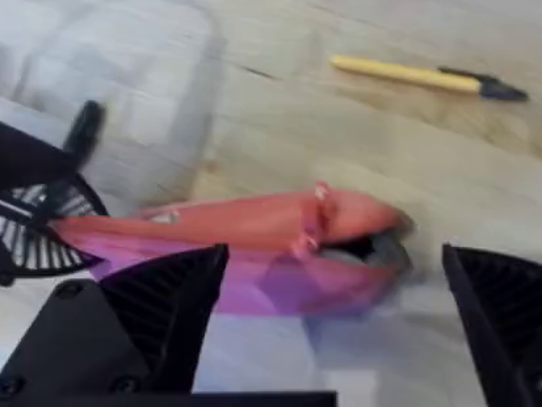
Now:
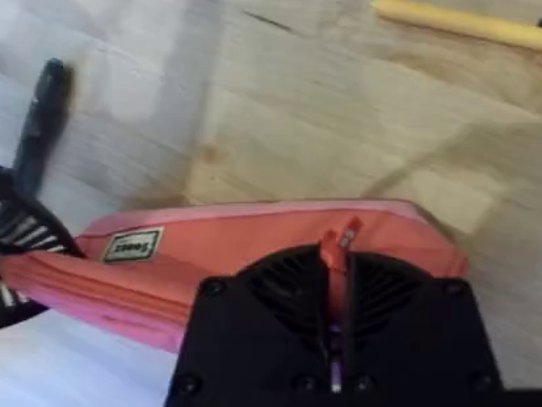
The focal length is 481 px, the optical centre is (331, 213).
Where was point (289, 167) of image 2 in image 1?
[270, 172]
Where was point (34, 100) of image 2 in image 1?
[71, 129]
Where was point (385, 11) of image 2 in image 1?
[337, 63]
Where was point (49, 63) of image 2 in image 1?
[86, 103]
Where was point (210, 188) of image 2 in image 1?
[209, 191]
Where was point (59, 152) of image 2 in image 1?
[86, 170]
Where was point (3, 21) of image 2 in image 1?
[50, 75]
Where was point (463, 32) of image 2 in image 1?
[391, 77]
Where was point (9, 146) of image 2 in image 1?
hidden
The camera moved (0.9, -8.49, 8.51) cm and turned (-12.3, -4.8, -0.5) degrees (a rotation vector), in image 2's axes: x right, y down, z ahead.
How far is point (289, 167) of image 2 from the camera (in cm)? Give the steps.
In image 1: (270, 172)
Lens distortion: small
Corrected for the turn = (270, 172) rotated by (12.3, 4.8, 0.5) degrees = (310, 65)
Disparity in y = 65 - 167 = -102 px
Pixels from centre = 65 - 213 = -148 px
Depth = (focal length * move down - pixels from centre * move ahead) / disparity = (481 * (-8.49) - (-148) * 8.51) / (-102) = (-4083.69 - (-1259.48)) / (-102) = -2824.21 / (-102) = 27.7 cm
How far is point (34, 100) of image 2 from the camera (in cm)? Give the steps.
In image 1: (71, 129)
Lens distortion: small
Corrected for the turn = (71, 129) rotated by (12.3, 4.8, 0.5) degrees = (108, 20)
Disparity in y = 20 - 100 = -80 px
Pixels from centre = 20 - 213 = -193 px
Depth = (focal length * move down - pixels from centre * move ahead) / disparity = (481 * (-8.49) - (-193) * 8.51) / (-80) = (-4083.69 - (-1642.43)) / (-80) = -2441.26 / (-80) = 30.5 cm
